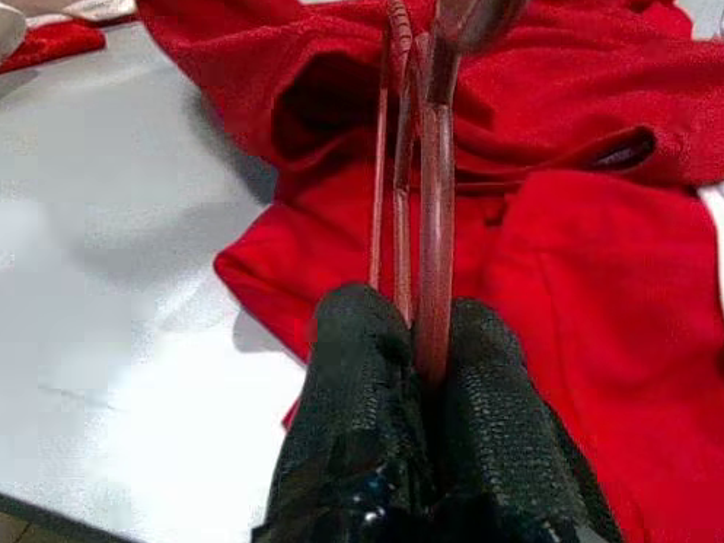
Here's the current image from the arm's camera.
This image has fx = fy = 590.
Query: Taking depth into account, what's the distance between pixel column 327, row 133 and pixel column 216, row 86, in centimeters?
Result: They're about 5.6 cm apart.
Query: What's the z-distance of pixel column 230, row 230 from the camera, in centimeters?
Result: Maybe 29.3 cm.
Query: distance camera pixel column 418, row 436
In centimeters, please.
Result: I'd estimate 6.3 cm.
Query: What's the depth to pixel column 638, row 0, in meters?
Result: About 0.477 m.
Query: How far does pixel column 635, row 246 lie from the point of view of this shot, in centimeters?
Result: It's 19.8 cm away.
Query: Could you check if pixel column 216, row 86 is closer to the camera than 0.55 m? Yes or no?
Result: yes
